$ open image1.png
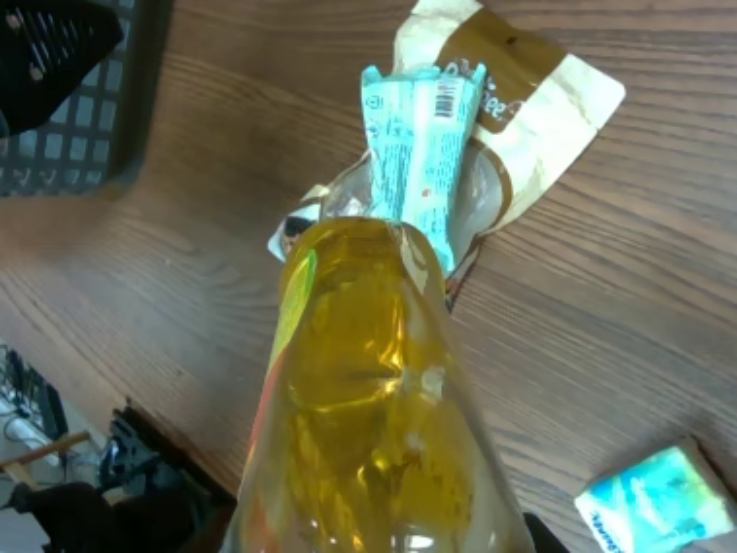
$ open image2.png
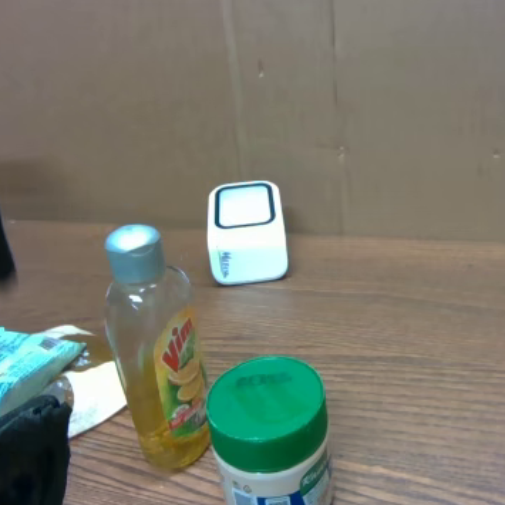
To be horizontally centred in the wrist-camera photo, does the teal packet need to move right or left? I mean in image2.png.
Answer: Right
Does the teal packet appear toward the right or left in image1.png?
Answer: Right
